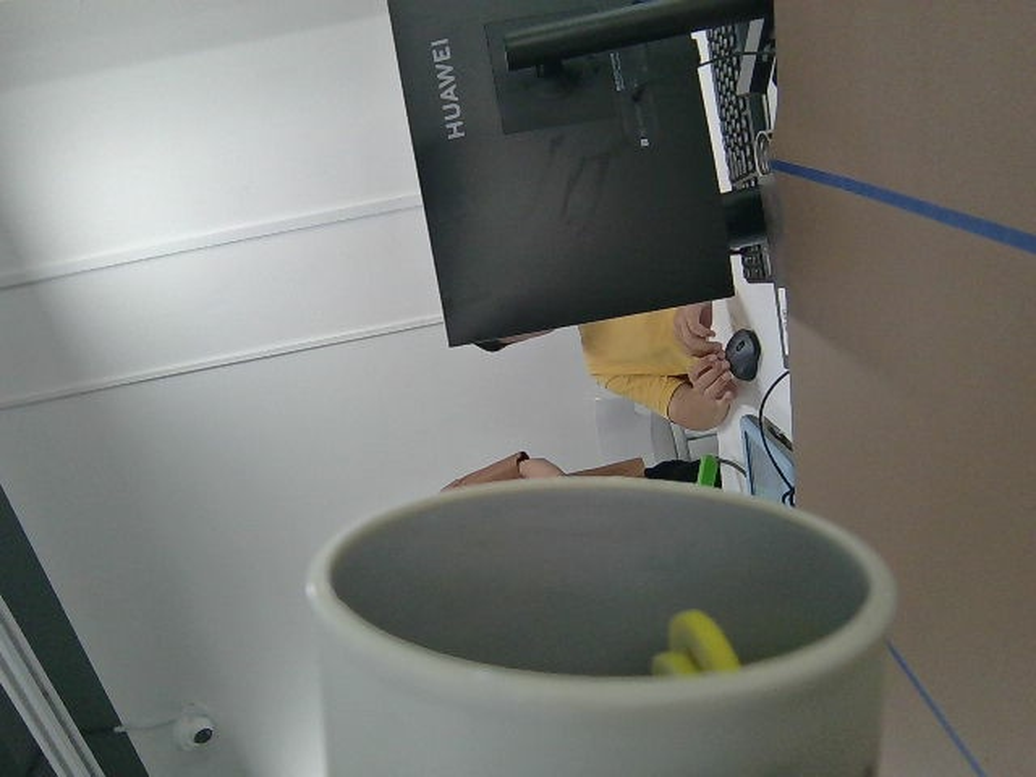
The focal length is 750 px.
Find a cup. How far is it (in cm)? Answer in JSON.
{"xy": [494, 615], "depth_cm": 15.1}
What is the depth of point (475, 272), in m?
0.798
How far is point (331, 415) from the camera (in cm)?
282.6
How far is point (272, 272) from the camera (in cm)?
263.9
